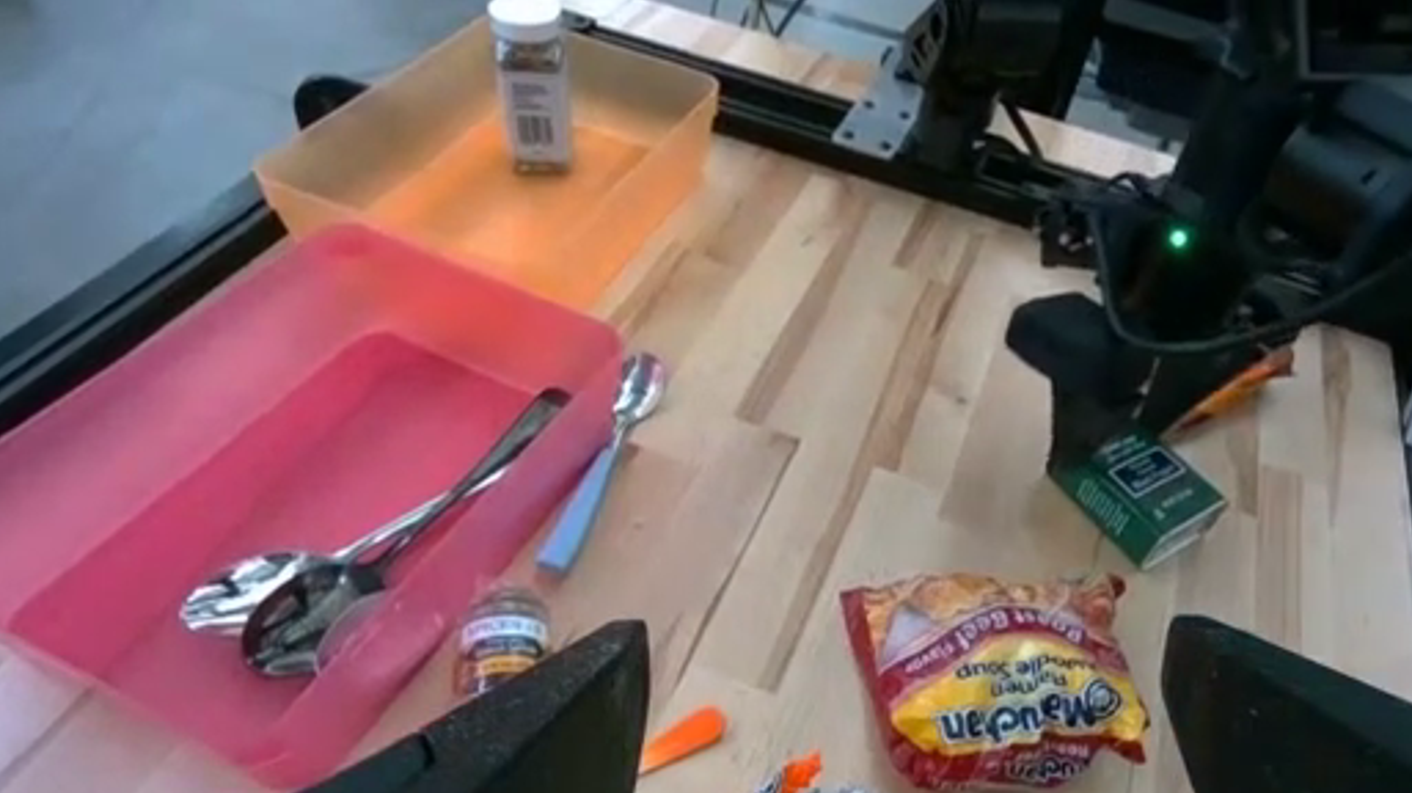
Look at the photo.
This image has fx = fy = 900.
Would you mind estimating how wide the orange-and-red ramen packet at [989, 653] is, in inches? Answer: Approx. 4.5 inches.
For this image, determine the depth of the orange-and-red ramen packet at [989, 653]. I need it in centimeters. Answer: Approx. 39.3 centimeters.
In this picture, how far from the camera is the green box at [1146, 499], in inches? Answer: Approx. 18.8 inches.
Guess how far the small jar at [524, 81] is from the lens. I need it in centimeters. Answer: Approx. 58.7 centimeters.
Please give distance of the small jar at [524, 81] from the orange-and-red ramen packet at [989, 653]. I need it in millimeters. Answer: Approx. 480 millimeters.
